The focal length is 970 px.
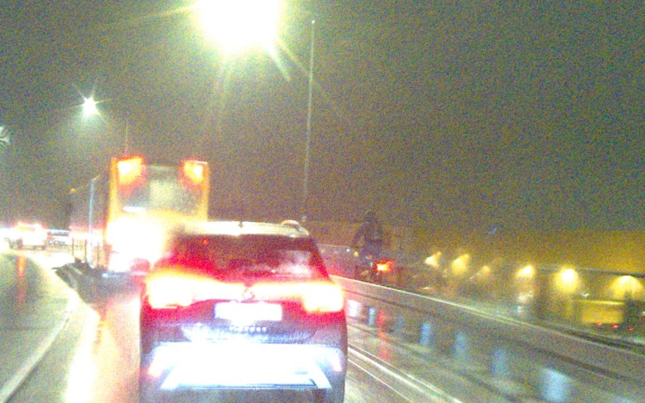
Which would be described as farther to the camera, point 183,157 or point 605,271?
point 183,157

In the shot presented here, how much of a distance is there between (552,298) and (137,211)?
10.9 m

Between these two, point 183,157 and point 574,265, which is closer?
point 574,265

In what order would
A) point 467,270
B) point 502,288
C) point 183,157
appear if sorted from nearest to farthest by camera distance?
1. point 502,288
2. point 467,270
3. point 183,157

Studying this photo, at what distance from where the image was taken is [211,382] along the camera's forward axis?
6.88 meters

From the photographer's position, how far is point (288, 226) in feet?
23.7

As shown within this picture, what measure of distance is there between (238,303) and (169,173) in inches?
640

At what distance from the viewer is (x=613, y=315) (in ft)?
44.2

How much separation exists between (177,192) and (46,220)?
3531 centimetres

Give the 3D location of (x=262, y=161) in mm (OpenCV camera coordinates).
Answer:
(-443, -282, 7097)

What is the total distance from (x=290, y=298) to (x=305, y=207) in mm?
657

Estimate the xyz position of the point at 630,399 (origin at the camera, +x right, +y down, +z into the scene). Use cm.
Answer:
(221, 136, 713)

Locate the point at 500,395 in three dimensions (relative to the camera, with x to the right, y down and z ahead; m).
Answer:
(1.54, 1.61, 8.55)

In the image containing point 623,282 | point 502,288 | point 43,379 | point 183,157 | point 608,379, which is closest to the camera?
point 608,379

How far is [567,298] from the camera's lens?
14.9 meters

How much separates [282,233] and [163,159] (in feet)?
52.5

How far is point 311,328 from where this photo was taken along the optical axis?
23.2 feet

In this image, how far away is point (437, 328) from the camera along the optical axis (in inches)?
490

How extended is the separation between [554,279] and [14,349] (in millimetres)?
8317

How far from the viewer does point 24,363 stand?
1033 centimetres

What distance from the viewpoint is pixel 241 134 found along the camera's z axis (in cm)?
709

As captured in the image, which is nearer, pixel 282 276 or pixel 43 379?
pixel 282 276

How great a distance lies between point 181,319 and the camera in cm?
700
